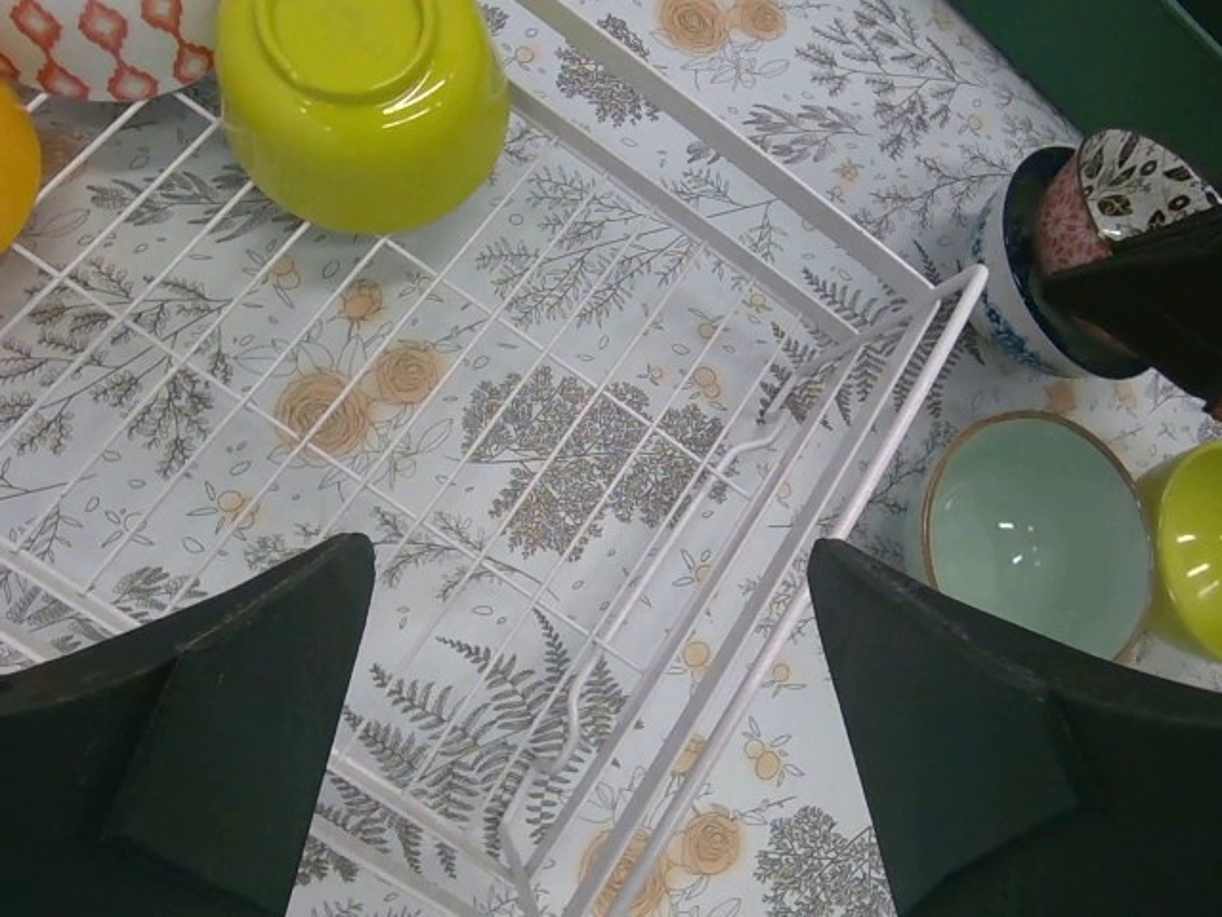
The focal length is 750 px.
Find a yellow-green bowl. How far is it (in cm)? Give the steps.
Location: (361, 96)
Edges: (224, 117), (508, 117)
Apparent span = 508 - 224 = 284 px
Actual span ≈ 10.3 cm
Distance from the camera = focal length * actual span / apparent span = 750 * 10.3 / 284 = 27.2 cm
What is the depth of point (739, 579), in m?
0.354
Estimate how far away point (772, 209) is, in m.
0.392
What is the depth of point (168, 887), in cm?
8.2
